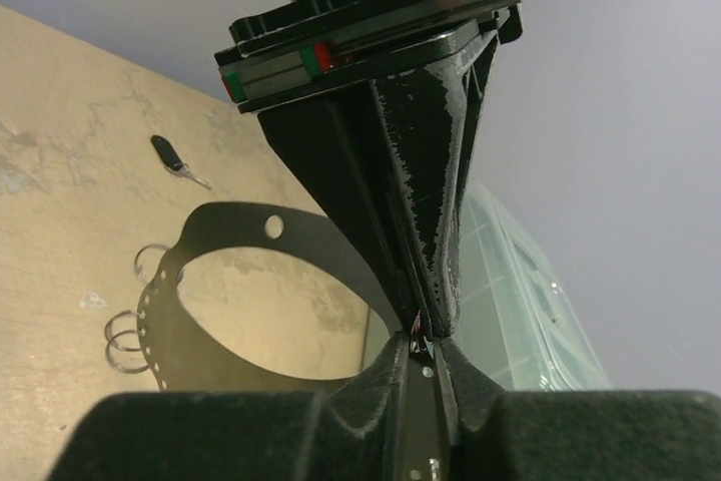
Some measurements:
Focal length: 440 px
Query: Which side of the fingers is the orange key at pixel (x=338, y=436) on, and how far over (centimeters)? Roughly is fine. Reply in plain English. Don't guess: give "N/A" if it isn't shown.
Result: N/A
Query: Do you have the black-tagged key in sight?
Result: Yes.
